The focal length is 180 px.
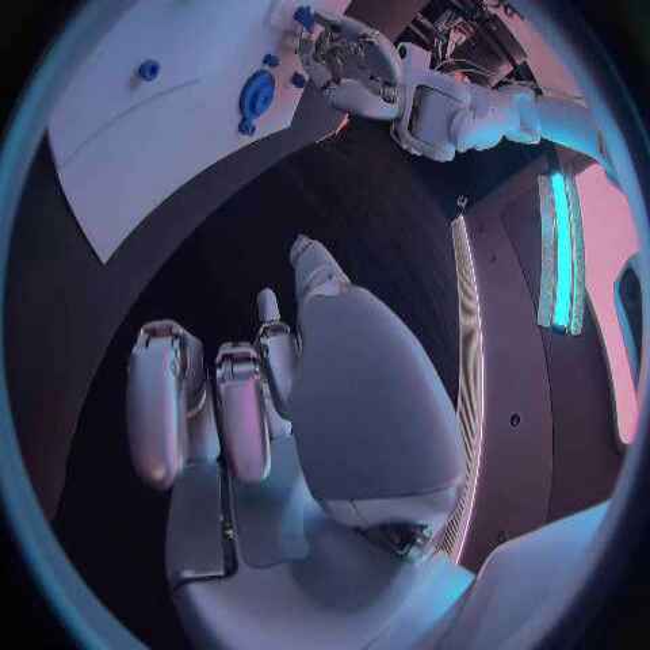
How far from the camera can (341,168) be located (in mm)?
1111

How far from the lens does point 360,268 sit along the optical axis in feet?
3.21

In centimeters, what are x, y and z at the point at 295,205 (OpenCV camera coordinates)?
(-12.3, -49.0, 86.0)

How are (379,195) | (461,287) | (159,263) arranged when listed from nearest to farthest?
(159,263), (379,195), (461,287)

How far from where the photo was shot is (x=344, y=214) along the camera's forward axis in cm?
101.1

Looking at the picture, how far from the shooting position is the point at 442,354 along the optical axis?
4.031 feet

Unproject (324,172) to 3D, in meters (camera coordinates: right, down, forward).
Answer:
(0.028, -0.773, 1.015)

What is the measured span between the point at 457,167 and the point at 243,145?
108.96 inches

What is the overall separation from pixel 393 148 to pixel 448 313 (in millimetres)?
1672

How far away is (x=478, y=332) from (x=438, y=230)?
0.99 metres

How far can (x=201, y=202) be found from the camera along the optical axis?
0.801ft

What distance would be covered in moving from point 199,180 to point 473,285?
232.0 centimetres

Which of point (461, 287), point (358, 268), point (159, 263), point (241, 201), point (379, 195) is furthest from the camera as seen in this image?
point (461, 287)

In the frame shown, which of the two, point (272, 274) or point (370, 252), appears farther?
point (370, 252)

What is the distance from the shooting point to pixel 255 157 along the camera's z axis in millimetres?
299

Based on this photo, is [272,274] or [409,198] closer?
[272,274]

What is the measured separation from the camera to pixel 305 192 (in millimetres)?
906

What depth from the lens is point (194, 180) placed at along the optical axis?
19.7 centimetres

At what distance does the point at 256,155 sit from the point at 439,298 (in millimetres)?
1577

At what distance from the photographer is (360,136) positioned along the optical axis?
4.591 feet

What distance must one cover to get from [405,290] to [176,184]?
1230mm

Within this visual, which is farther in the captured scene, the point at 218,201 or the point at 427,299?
the point at 427,299

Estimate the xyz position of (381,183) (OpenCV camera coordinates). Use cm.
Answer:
(51.4, -94.8, 131.7)
